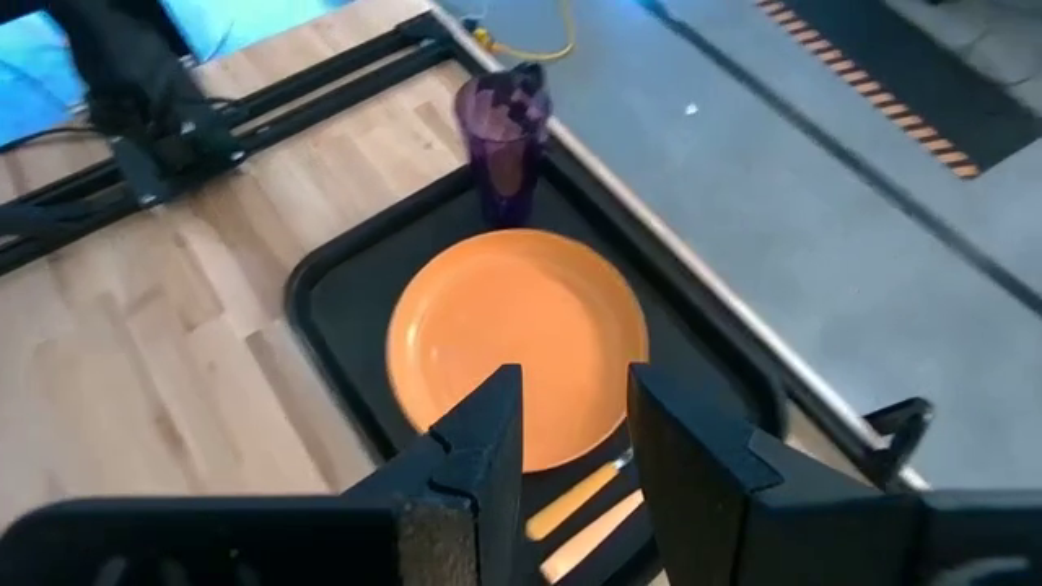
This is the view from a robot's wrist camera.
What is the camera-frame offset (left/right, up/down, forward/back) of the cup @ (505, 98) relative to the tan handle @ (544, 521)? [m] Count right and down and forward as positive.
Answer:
-0.038, -0.399, +0.065
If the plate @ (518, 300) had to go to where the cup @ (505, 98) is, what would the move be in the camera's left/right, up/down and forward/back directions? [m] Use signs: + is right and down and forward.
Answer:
-0.013, -0.204, -0.032
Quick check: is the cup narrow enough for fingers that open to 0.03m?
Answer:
nope
